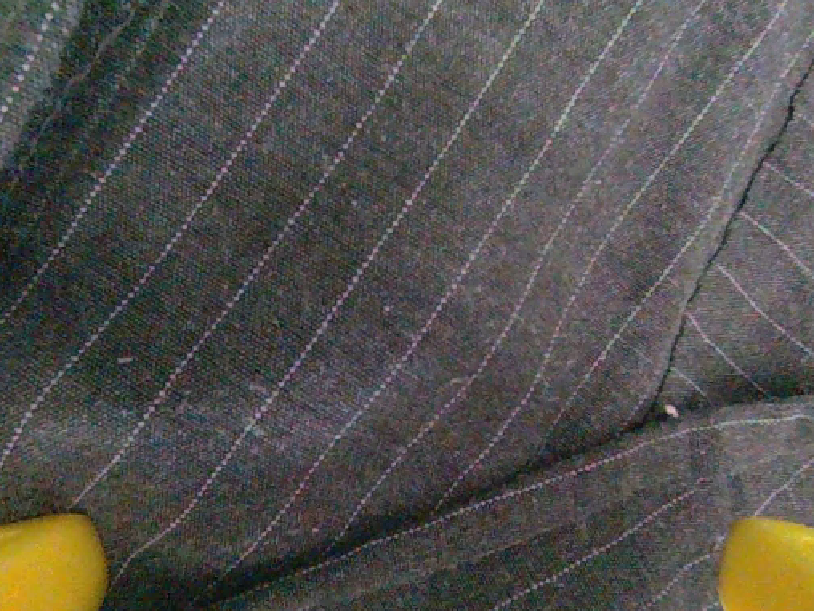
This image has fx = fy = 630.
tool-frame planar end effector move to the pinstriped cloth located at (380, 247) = left: 0.4 cm and up: 3.8 cm
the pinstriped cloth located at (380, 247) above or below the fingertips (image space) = above
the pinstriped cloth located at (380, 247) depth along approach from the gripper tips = 2.4 cm
